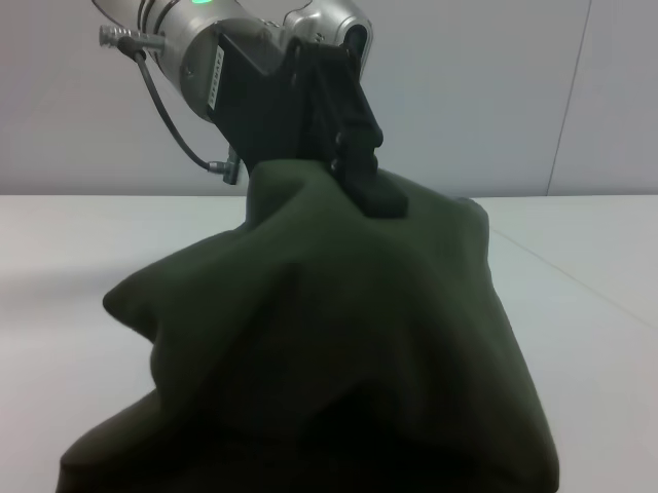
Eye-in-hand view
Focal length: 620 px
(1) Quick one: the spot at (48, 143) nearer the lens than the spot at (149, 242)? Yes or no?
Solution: no
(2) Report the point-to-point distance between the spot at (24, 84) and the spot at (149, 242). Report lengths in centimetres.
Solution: 24.5 centimeters
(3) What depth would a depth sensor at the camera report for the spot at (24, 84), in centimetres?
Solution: 69.1 centimeters
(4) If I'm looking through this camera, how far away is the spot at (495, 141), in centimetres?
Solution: 90.5 centimeters
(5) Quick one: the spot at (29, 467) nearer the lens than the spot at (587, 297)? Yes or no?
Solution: yes
